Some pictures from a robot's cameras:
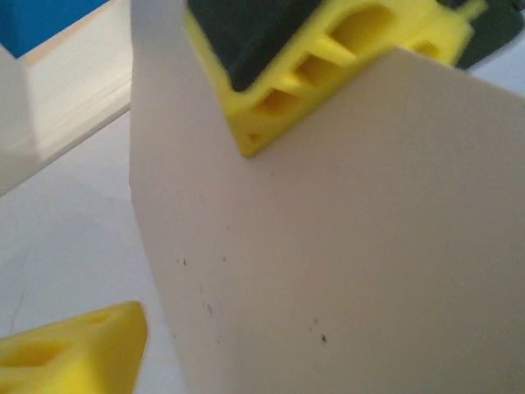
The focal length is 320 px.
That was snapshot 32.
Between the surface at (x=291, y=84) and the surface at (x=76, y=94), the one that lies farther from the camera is the surface at (x=76, y=94).
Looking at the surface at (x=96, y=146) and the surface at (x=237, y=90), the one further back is the surface at (x=96, y=146).
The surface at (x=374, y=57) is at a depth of 2 inches.
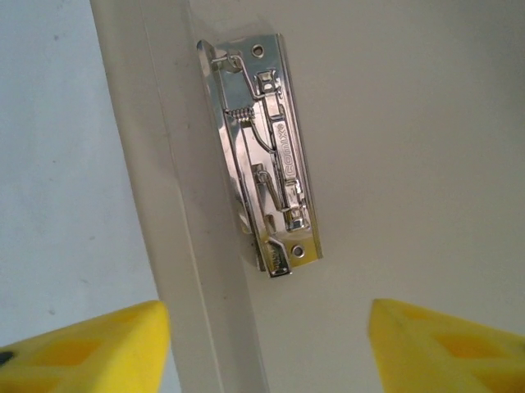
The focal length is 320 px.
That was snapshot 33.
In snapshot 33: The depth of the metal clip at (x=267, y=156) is 5 inches.
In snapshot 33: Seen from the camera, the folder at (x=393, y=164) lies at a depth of 6 inches.
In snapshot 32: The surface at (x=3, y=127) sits 19 inches from the camera.
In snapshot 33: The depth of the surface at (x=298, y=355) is 6 inches.
